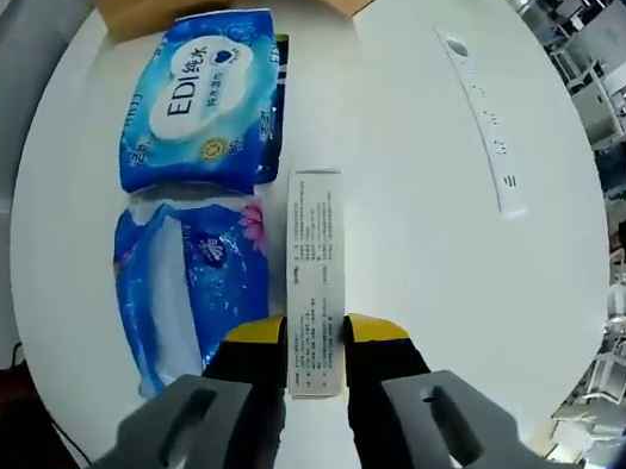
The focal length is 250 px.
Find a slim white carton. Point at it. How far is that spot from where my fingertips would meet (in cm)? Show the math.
Where the fingertips would meet: at (336, 310), depth ≈ 12.8 cm
Slim white carton: at (315, 283), depth ≈ 11.1 cm
Ahead = object depth - fingertip depth = 11.1 - 12.8 = -1.7 cm
Right of the fingertips ≈ -1.1 cm
Down from the fingertips ≈ -2.0 cm
Distance = √(ahead² + right² + down²) = √((-1.7)² + (-1.1)² + (-2.0)²) = 2.8 cm
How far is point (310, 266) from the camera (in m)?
0.113
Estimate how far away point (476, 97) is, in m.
0.253
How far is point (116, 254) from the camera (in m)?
0.110
